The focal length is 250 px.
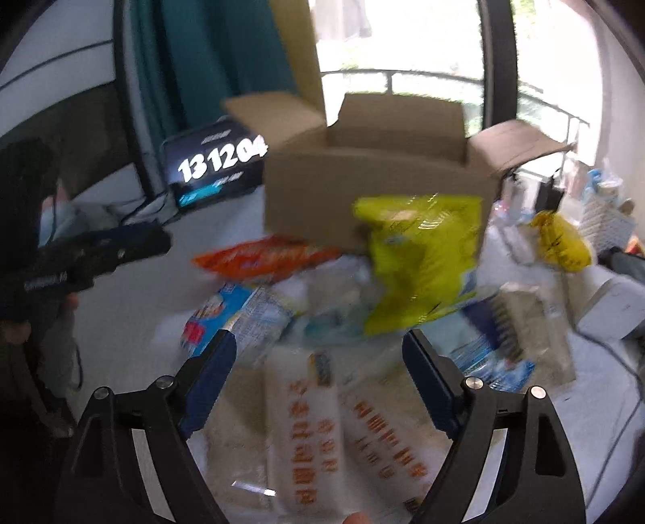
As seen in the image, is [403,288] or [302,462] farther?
[403,288]

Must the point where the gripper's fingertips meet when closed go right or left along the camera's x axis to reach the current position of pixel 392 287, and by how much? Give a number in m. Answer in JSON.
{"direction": "right", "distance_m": 0.055}

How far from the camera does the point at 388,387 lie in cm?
15.8

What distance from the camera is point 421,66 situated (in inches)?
49.11

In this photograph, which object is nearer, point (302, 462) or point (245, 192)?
point (302, 462)

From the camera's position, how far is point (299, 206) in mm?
281

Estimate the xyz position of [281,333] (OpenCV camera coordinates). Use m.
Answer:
(-0.034, 0.066, 0.227)

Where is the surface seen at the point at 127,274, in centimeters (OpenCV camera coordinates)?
(-31.0, 1.8, 31.7)

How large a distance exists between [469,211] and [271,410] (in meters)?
0.230

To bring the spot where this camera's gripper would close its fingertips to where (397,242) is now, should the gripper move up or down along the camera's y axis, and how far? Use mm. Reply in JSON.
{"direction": "up", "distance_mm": 52}

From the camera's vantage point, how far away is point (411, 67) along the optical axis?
1.284 m

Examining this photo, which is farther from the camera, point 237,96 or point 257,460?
point 237,96

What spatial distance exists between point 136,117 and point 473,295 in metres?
0.784

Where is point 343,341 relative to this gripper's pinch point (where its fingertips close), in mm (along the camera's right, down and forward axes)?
(21, 32, 82)

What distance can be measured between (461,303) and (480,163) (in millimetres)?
202

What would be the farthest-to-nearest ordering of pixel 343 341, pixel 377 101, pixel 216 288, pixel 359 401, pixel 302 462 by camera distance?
1. pixel 377 101
2. pixel 216 288
3. pixel 343 341
4. pixel 359 401
5. pixel 302 462

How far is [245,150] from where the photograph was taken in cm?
47.0

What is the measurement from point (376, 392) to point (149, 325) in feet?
0.843

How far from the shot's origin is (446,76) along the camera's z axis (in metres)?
1.218

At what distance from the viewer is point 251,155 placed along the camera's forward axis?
475mm

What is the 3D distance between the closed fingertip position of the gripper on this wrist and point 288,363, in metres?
0.045

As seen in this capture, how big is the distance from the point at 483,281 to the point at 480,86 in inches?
72.32

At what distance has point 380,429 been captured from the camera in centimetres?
13.3

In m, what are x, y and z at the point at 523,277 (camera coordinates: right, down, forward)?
(0.273, 0.019, 0.246)

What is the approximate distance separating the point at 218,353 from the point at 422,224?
159mm

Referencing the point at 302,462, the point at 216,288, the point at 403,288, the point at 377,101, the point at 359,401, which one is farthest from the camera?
the point at 377,101

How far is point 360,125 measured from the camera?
16.67 inches
